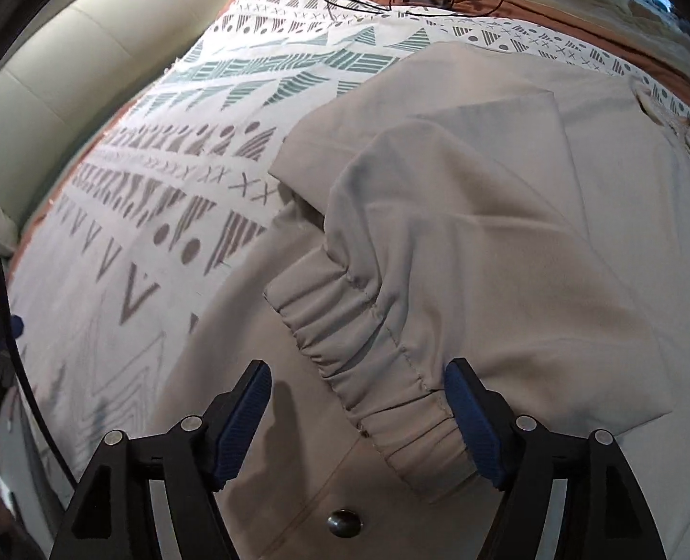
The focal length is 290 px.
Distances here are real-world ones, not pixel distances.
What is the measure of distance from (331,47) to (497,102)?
0.845 ft

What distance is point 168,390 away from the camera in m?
0.13

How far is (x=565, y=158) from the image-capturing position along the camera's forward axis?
0.524ft

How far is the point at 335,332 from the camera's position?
0.396 feet

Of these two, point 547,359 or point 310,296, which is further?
point 310,296

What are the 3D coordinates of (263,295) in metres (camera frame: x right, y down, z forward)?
(-0.042, 0.008, 0.146)

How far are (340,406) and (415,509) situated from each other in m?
0.06

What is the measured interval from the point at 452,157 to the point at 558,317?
97 millimetres

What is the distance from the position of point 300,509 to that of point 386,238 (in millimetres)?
129

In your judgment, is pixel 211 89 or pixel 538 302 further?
pixel 211 89

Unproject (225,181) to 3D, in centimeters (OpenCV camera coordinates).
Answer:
(-9.2, -7.6, 20.3)

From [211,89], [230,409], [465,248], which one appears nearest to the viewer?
[230,409]

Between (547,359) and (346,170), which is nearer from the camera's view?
(547,359)

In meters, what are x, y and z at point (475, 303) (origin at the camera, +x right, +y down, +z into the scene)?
(0.055, 0.010, 0.116)

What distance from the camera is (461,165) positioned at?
13.7cm

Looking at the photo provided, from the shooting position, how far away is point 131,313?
17.0 centimetres

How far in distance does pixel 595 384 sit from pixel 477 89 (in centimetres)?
24.7

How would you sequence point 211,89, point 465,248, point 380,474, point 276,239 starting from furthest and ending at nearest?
point 211,89
point 276,239
point 465,248
point 380,474

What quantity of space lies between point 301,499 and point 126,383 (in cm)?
13.9

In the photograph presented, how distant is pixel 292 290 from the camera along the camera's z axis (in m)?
0.13

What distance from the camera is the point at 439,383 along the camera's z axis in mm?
105

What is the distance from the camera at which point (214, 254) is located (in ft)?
0.57

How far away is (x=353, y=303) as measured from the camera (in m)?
0.12
